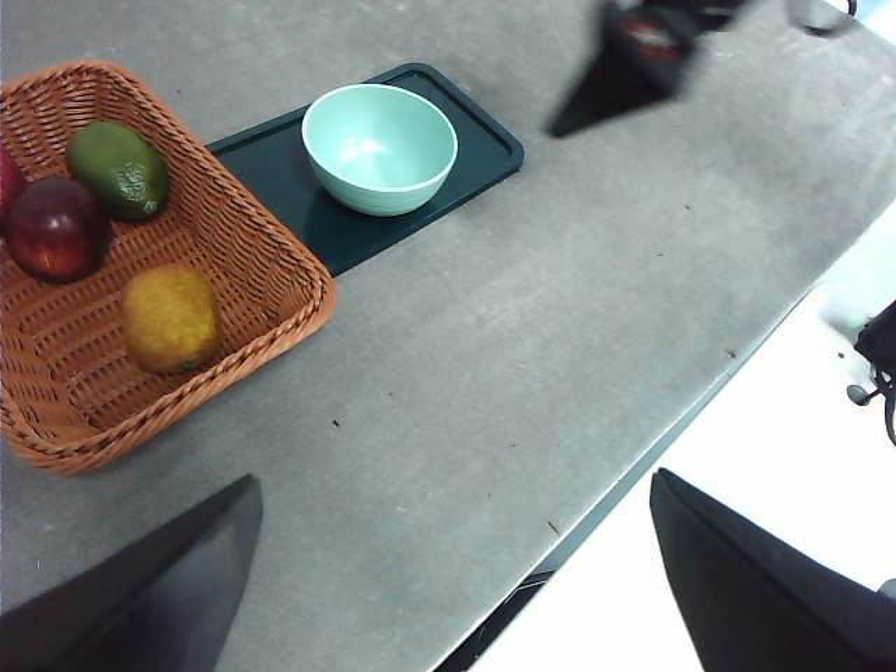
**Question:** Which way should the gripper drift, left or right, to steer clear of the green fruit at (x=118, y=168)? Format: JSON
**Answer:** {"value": "right"}

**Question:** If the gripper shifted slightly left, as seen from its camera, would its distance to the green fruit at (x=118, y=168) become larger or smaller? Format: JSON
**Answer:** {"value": "smaller"}

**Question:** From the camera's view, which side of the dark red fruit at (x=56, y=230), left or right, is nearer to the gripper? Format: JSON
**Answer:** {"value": "right"}

